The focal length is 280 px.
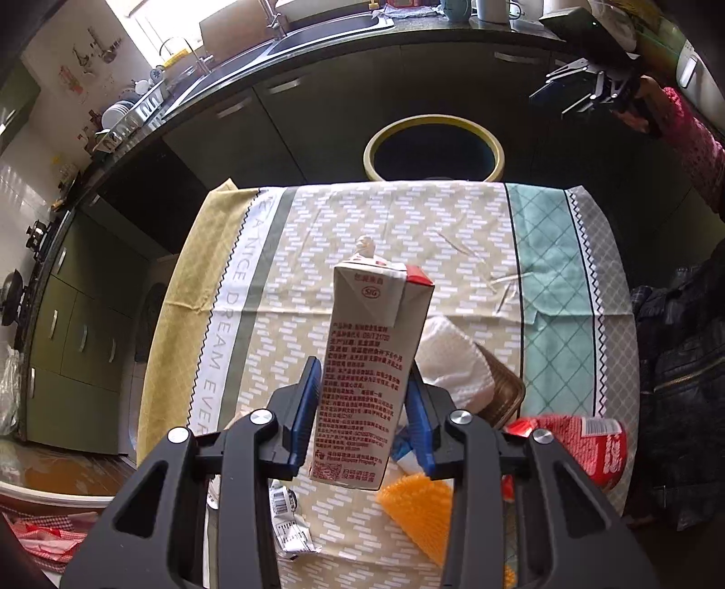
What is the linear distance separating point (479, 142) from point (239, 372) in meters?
0.51

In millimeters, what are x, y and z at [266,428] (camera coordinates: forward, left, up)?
(74, 28, -40)

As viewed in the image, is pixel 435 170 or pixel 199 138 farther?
pixel 199 138

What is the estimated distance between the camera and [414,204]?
302 mm

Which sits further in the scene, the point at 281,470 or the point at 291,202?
the point at 291,202

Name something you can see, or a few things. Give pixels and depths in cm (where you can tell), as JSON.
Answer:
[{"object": "patterned tablecloth", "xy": [317, 253], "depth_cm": 30.7}, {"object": "red cola can", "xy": [585, 449]}, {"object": "brown ribbed tray", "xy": [503, 394], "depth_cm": 18.5}, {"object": "white milk carton", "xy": [372, 376], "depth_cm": 10.2}, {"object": "crumpled white paper towel", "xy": [453, 367], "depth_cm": 18.1}, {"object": "small printed wrapper", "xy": [290, 526], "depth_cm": 18.3}]

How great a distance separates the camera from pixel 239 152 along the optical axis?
77.7cm

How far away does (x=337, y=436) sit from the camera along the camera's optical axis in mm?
105

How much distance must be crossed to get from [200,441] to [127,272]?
1.82 meters

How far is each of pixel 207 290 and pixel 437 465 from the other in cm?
34.8

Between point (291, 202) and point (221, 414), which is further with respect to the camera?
point (291, 202)

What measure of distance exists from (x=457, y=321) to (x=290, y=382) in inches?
6.60

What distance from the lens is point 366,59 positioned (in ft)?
1.64

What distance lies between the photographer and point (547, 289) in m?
0.23

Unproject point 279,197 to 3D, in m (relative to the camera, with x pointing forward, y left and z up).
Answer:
(0.363, 0.113, 0.139)

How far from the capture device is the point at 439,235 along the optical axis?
27.8 cm

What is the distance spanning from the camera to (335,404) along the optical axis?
0.345 feet

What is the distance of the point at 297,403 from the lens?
88 mm
